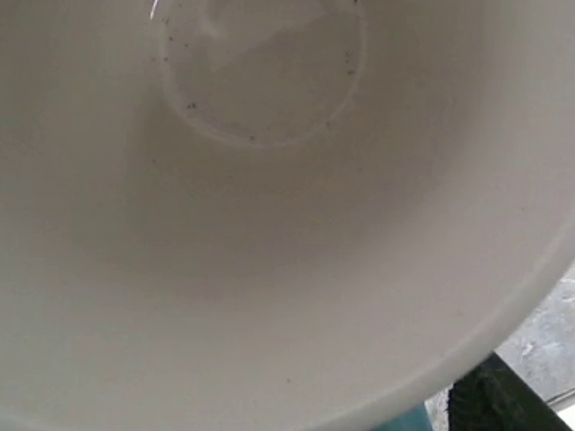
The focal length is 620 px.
The remaining forward travel before the fingers are even with the white cup @ <262, 92> is 6.3 centimeters.
Laterally, the white cup @ <262, 92> lies away from the gripper tips by 1.5 centimeters left.
For the jaws to point directly at the white cup @ <262, 92>, the camera frame direction is up.
